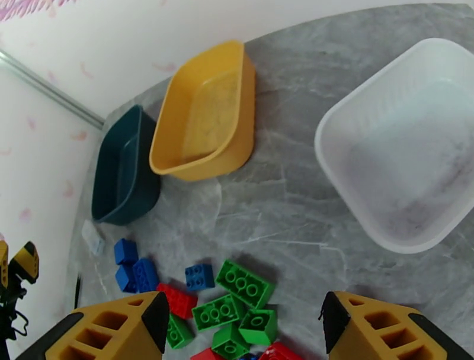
**Question:** To hold on to the part of the white container at (394, 145) with a single half-width crop, which side should I cut away, left or right?
A. right B. left
**Answer:** B. left

**Question:** Seen from the wrist camera, should the robot steer its gripper left or right to retreat from the red lego at (181, 301)?
A. right B. left
**Answer:** A. right

